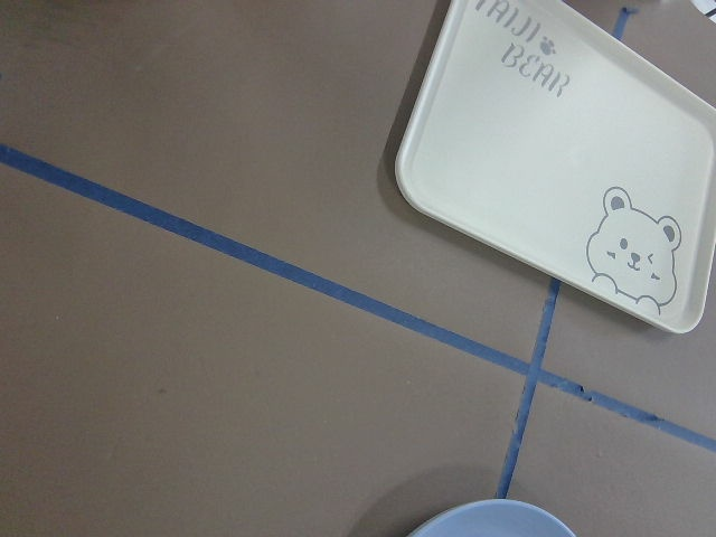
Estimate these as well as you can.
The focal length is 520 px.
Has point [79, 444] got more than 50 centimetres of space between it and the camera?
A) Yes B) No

B)

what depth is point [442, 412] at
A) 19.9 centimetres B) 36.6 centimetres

B)

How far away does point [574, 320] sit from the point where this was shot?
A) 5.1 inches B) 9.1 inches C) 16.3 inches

C)

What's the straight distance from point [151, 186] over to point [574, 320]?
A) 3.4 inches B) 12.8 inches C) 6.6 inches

B)

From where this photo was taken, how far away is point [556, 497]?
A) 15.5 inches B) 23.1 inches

A)

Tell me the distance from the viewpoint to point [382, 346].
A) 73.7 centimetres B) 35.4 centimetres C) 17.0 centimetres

B)

